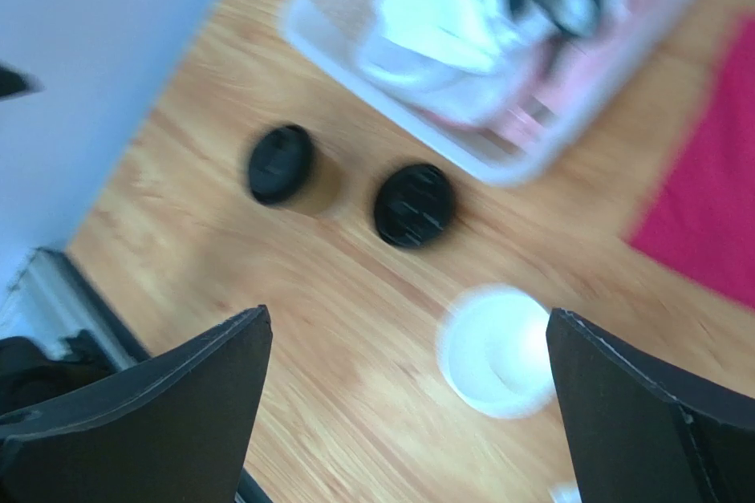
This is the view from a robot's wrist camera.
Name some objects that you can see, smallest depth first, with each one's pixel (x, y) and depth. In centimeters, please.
- white bowl: [493, 351]; 37.5 cm
- black round lid: [280, 164]; 51.0 cm
- black round lid: [416, 204]; 53.0 cm

